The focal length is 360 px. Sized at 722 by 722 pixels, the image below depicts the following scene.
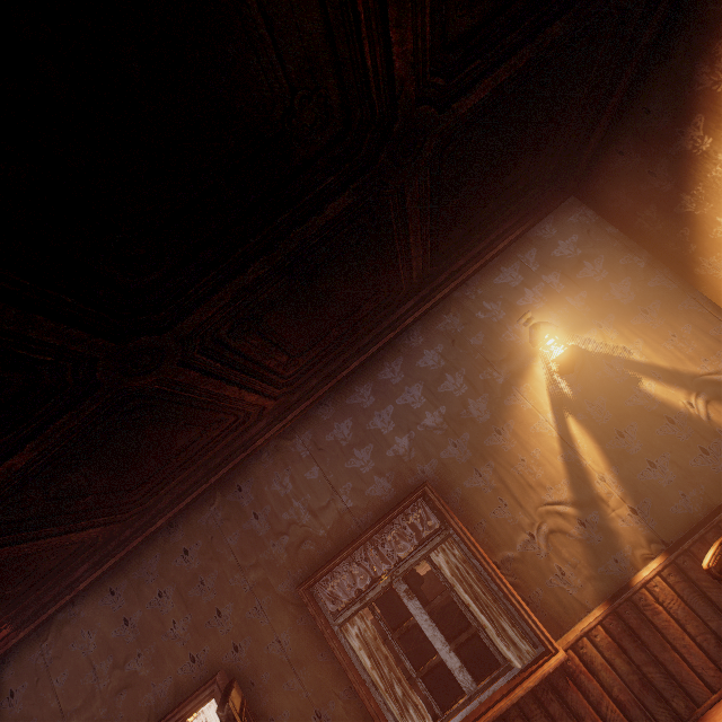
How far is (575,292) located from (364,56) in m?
3.10

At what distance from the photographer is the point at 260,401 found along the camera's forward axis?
339 cm

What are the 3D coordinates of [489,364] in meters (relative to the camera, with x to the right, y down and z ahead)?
(1.28, 0.04, 3.61)

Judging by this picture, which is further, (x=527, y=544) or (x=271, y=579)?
(x=271, y=579)

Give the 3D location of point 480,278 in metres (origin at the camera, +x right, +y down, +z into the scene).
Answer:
(1.27, -0.88, 3.85)

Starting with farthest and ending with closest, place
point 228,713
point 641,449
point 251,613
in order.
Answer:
point 251,613
point 641,449
point 228,713

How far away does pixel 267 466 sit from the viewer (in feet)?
12.3

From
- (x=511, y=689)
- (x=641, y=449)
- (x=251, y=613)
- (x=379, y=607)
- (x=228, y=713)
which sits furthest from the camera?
(x=379, y=607)

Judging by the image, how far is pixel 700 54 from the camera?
2.31m

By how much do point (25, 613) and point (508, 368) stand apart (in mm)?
5556

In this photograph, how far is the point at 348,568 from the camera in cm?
332

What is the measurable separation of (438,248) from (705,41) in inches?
79.8

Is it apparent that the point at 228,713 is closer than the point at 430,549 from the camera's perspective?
Yes

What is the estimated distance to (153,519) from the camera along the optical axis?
12.4 ft

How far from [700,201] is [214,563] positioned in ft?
17.6

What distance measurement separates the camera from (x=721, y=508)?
2.96 meters

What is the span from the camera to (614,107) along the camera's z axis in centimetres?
287

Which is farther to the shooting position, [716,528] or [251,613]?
[251,613]

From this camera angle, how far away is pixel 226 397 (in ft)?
9.59

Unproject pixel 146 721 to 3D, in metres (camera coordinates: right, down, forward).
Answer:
(-2.00, 3.36, 3.36)

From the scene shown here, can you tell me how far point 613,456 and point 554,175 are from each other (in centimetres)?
280

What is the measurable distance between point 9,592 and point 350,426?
3.31 m

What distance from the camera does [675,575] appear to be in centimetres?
288
